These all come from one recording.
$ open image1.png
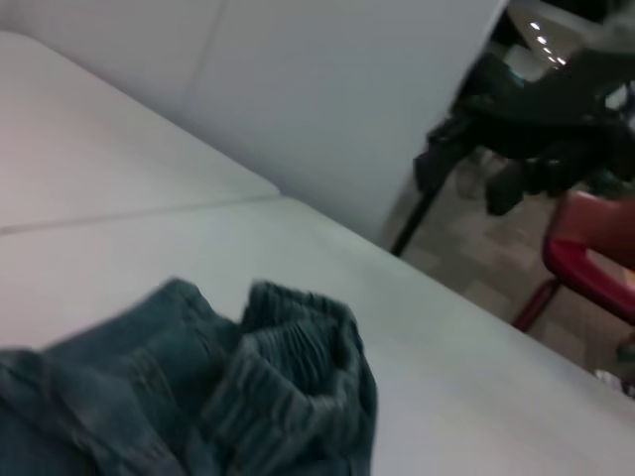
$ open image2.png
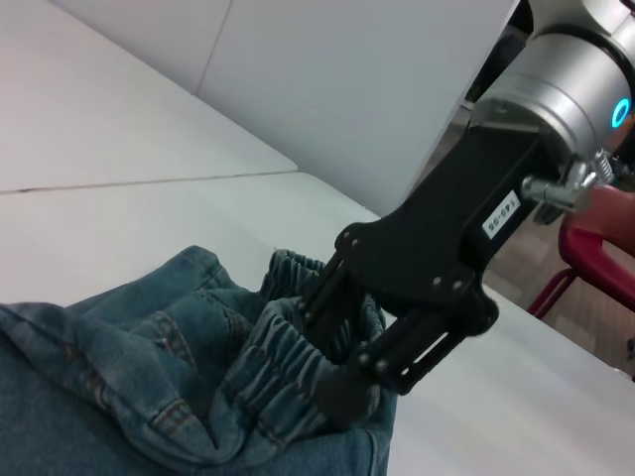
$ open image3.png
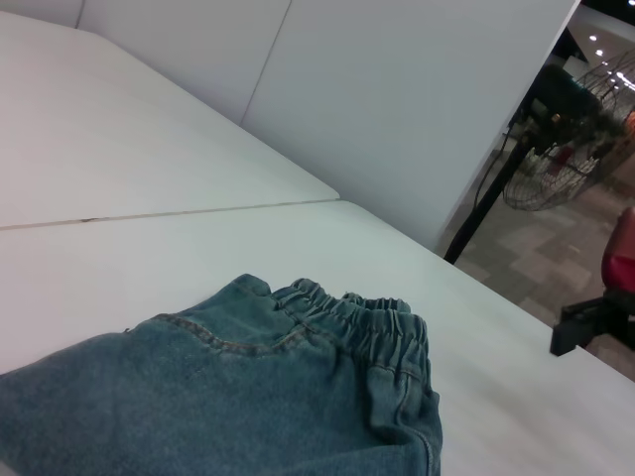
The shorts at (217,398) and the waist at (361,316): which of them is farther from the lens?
The waist
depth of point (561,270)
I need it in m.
4.051m
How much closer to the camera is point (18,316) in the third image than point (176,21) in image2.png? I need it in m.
0.633m
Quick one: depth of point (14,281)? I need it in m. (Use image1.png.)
0.428m
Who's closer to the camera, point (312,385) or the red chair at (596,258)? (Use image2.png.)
Point (312,385)
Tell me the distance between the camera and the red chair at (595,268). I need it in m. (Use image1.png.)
1.473m
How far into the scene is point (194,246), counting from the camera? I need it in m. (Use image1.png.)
0.605m
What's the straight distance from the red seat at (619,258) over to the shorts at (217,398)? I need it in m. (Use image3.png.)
1.371m
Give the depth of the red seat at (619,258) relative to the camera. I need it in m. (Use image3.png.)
1.478m
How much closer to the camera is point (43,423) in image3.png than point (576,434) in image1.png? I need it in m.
0.298m
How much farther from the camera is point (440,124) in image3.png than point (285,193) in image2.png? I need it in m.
0.123m
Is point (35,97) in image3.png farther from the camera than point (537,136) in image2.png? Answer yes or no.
Yes
